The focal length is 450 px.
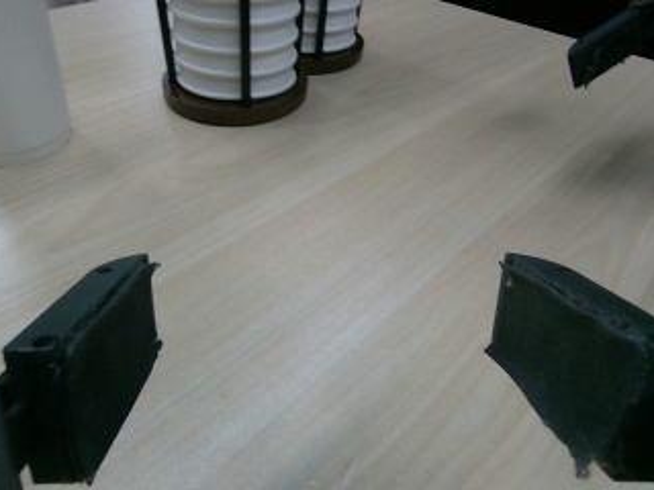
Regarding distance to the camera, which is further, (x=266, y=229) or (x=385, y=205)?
(x=385, y=205)

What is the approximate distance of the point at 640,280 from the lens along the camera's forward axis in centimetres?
21.8

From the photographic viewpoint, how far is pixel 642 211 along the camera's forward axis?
0.850 feet

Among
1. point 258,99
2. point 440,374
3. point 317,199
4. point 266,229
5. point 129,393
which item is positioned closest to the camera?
point 129,393

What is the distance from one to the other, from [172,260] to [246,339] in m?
0.058

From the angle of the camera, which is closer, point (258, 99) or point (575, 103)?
point (258, 99)

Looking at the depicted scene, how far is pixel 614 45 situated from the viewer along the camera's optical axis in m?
0.261

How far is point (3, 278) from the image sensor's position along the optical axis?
0.185 meters

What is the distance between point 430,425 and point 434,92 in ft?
0.892

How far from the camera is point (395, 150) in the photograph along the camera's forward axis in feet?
0.943

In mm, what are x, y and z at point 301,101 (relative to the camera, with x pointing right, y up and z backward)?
(-19, 102, -314)

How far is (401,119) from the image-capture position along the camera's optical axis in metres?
0.318

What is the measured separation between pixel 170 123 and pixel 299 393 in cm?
21.2

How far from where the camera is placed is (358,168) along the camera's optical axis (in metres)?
0.269

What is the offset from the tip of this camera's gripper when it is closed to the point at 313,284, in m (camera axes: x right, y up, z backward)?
(-0.006, -0.010, -0.084)

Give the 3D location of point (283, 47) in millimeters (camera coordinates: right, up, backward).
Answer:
(-29, 128, -285)

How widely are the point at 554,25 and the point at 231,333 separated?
24.83 inches

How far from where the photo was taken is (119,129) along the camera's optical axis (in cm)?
28.2

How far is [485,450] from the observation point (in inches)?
5.96

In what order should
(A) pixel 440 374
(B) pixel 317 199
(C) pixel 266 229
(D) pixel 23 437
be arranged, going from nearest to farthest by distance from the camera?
(D) pixel 23 437
(A) pixel 440 374
(C) pixel 266 229
(B) pixel 317 199

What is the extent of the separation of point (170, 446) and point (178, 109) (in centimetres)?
22.7

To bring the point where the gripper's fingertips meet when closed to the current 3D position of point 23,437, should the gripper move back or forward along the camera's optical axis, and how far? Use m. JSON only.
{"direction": "back", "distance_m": 0.053}

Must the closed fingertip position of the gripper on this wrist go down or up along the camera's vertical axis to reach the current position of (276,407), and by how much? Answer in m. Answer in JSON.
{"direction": "down", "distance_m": 0.050}

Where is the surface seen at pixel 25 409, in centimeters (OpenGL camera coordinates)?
(-4.4, -2.4, -6.1)

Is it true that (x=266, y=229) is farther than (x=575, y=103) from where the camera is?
No

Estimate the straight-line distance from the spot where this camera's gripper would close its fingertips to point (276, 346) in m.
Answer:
0.071

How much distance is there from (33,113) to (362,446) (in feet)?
0.779
